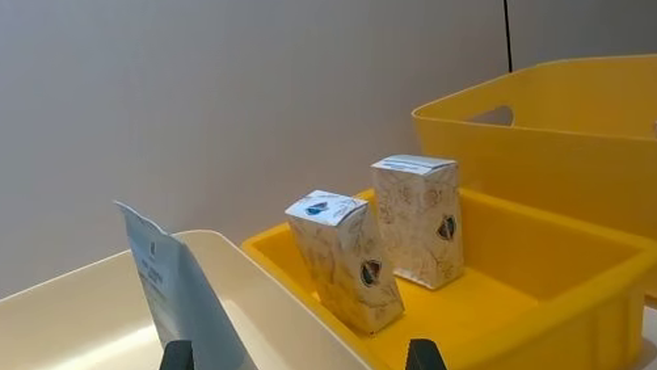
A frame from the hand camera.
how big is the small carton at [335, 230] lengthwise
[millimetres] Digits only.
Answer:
111
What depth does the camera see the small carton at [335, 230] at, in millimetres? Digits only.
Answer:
340
